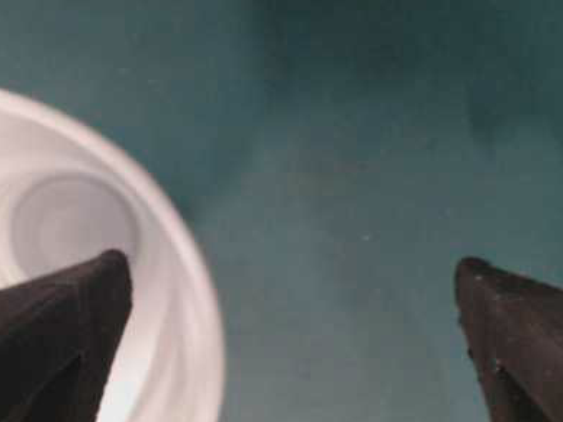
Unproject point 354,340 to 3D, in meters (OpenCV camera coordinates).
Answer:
(0.017, 0.029, 0.212)

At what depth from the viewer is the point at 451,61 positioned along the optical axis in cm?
20.1

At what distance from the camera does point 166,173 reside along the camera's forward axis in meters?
0.205

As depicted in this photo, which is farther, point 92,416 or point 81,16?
point 81,16

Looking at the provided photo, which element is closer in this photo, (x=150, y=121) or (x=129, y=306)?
(x=129, y=306)

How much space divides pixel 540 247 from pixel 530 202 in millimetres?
11

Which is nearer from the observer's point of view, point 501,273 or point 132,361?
point 501,273

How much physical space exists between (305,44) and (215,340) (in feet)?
0.277

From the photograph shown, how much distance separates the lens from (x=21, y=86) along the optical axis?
202 mm

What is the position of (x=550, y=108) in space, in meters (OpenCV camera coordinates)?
(0.058, -0.022, 0.203)

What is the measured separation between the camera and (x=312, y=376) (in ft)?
0.702

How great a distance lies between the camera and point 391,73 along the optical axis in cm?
20.1

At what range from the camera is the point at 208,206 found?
0.207 metres

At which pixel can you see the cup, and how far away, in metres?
(64, 221), 0.206 metres

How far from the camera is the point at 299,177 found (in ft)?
0.675

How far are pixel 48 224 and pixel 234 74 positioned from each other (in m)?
0.052

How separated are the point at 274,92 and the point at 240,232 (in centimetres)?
3.2

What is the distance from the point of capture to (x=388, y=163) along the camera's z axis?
205 millimetres
